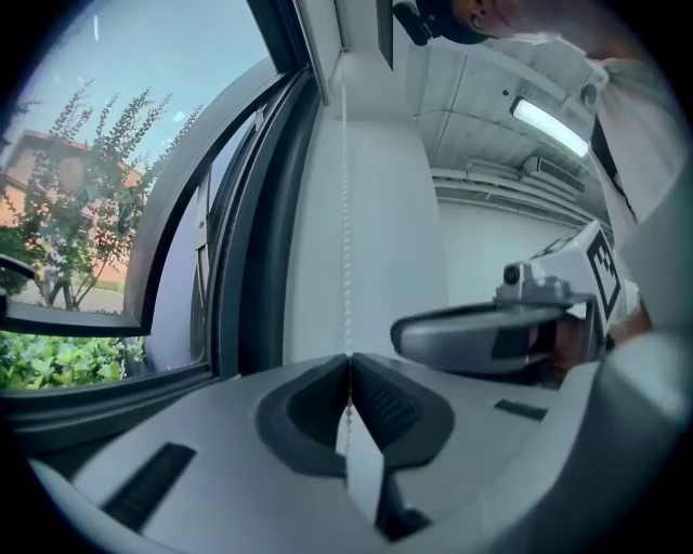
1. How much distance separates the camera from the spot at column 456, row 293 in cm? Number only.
169.2
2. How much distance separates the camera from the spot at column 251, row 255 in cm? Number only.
20.6
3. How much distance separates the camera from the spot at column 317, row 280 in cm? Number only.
23.0
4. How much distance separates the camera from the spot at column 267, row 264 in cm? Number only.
20.4
